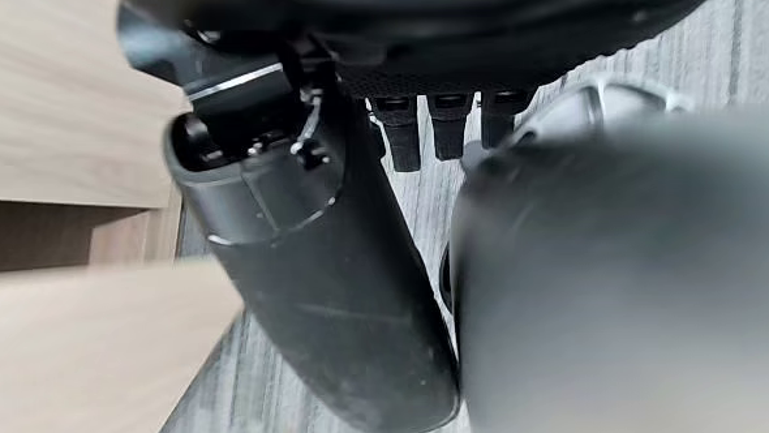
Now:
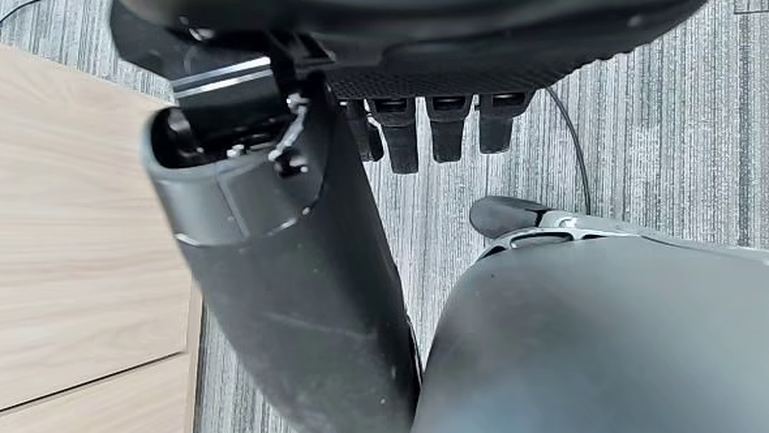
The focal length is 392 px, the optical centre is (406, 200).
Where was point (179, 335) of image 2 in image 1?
[166, 196]
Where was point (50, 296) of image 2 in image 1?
[37, 102]
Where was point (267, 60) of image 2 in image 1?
moved
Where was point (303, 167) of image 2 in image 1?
moved
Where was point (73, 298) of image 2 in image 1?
[61, 113]
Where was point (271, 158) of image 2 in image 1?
moved
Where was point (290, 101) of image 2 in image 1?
moved
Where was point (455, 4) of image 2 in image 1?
on the gripper
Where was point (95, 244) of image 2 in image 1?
[86, 64]
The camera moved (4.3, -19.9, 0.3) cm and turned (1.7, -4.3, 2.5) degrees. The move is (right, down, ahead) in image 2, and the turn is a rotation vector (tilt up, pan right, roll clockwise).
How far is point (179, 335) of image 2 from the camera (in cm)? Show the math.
In image 1: (166, 196)
Lens distortion: small
With the camera's turn undone = (166, 196) rotated by (-1.7, 4.3, -2.5) degrees = (205, 217)
Parallax in y = 217 − 335 = -118 px
Pixels from centre = 217 − 200 = 17 px
Depth = (focal length × move down − pixels from centre × move ahead) ÷ parallax = (392 × (-19.9) − 17 × 0.3) ÷ (-118) = (-7800.8 − 5.1) ÷ (-118) = -7805.9 ÷ (-118) = 66.2 cm
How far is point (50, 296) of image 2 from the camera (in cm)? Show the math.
In image 1: (37, 102)
Lens distortion: small
With the camera's turn undone = (37, 102) rotated by (-1.7, 4.3, -2.5) degrees = (88, 134)
Parallax in y = 134 − 296 = -162 px
Pixels from centre = 134 − 200 = -66 px
Depth = (focal length × move down − pixels from centre × move ahead) ÷ parallax = (392 × (-19.9) − (-66) × 0.3) ÷ (-162) = (-7800.8 − (-19.8)) ÷ (-162) = -7781 ÷ (-162) = 48.0 cm
